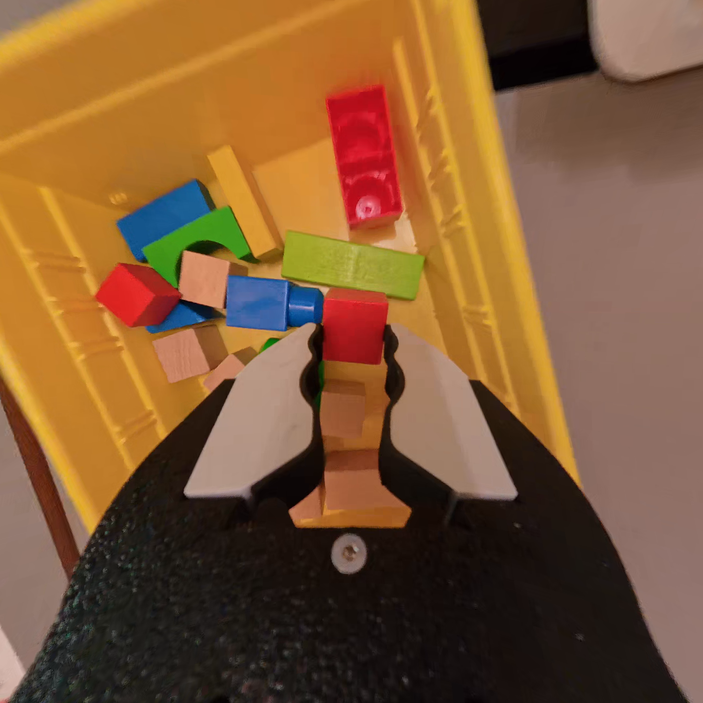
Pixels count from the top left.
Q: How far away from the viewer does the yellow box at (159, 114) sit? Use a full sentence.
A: The estimated depth of the yellow box at (159, 114) from the camera is 5.4 in.
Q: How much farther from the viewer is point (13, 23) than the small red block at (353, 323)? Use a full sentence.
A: Along the optical axis, point (13, 23) lies beyond the small red block at (353, 323) by 1.9 in.
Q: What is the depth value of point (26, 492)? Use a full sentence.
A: Seen from the camera, point (26, 492) lies at a depth of 9.5 in.
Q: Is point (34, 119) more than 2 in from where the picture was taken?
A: Yes.
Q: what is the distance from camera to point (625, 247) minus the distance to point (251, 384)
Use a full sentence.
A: The additional distance from the camera to point (625, 247), beyond point (251, 384), is 4.4 in.
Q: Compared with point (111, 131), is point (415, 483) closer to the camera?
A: Yes.
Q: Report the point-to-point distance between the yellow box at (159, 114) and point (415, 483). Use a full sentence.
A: The real-world distance between the yellow box at (159, 114) and point (415, 483) is approximately 7.4 in.
